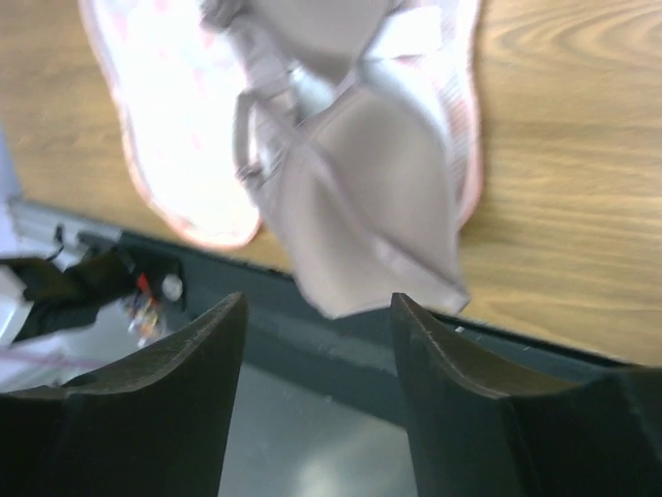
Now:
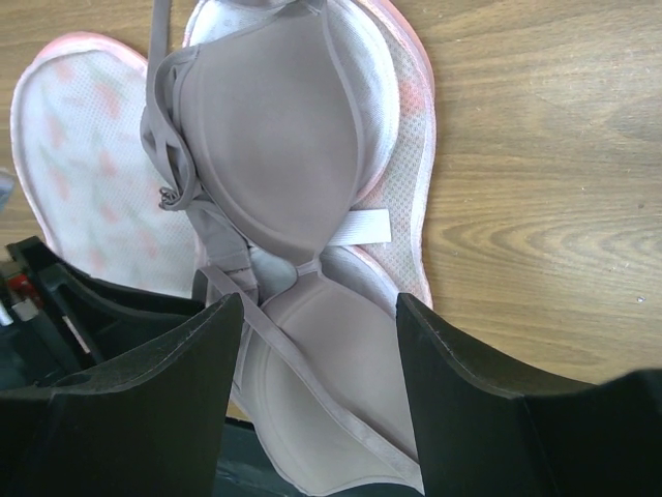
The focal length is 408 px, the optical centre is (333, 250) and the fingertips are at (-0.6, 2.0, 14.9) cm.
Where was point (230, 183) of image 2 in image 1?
out of view
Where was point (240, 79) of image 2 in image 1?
out of view
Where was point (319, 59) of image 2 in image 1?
out of view
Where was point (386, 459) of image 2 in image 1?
[408, 280]
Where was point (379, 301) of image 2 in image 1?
[419, 118]
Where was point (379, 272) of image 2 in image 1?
[422, 87]
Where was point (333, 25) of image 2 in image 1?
out of view
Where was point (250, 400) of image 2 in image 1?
[283, 224]
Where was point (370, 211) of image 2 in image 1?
[418, 11]
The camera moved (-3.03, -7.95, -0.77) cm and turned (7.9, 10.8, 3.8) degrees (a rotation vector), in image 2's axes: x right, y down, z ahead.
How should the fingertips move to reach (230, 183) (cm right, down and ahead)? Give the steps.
Match in image 1: out of view, so can't triangulate
Estimated depth ≈ 26.1 cm
Right of the camera = (x - centre x) × depth / focal length = (230 - 333) × 26.1 / 408 = -6.6 cm
Down from the camera = (y - centre y) × depth / focal length = (183 - 250) × 26.1 / 408 = -4.3 cm
Offset = (right, down, depth) - fingertips = (-6.6, -4.3, 26.1) - (-0.6, 2.0, 14.9) = (-6.0, -6.3, 11.2) cm
Would closing now pinch that exact spot? no
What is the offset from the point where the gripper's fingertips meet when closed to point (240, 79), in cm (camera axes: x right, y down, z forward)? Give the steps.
Match in image 1: out of view, so can't triangulate
Estimated depth ≈ 24.1 cm
Right of the camera = (x - centre x) × depth / focal length = (240 - 333) × 24.1 / 408 = -5.5 cm
Down from the camera = (y - centre y) × depth / focal length = (79 - 250) × 24.1 / 408 = -10.1 cm
Offset = (right, down, depth) - fingertips = (-5.5, -10.1, 24.1) - (-0.6, 2.0, 14.9) = (-4.9, -12.1, 9.2) cm
Would closing now pinch that exact spot? no
